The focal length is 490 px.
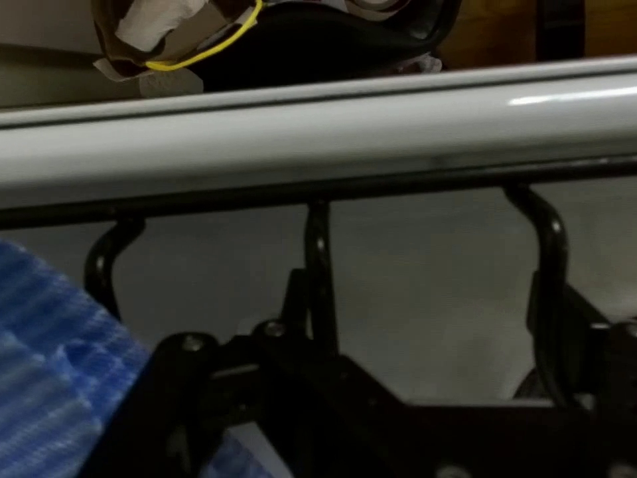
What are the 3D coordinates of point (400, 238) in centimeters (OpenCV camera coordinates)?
(2.7, 0.0, 16.1)

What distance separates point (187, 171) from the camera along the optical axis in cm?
14.0

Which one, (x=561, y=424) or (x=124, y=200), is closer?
(x=561, y=424)

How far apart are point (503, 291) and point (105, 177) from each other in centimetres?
13.2

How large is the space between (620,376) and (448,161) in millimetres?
72

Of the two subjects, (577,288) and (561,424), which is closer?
(561,424)

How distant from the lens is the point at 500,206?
0.155 meters

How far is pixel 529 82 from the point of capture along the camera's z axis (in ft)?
0.465

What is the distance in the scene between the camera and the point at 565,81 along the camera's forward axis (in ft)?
0.457

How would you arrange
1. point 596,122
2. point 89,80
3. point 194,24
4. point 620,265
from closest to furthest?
point 596,122, point 620,265, point 194,24, point 89,80

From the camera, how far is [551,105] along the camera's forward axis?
132mm

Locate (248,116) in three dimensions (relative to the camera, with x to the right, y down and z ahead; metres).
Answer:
(-0.020, -0.035, 0.139)

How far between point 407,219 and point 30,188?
114 millimetres

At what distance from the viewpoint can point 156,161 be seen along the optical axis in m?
0.139

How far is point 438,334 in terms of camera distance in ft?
0.569

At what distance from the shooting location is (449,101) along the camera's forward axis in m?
0.137

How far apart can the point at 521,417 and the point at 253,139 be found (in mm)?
95

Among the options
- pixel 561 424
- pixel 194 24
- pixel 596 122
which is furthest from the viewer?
pixel 194 24

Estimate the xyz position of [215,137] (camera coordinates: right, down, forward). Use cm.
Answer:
(-2.9, -2.9, 13.7)

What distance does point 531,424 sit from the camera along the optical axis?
8.8cm

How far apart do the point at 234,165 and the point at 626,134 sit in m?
0.110

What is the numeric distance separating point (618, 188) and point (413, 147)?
71 millimetres
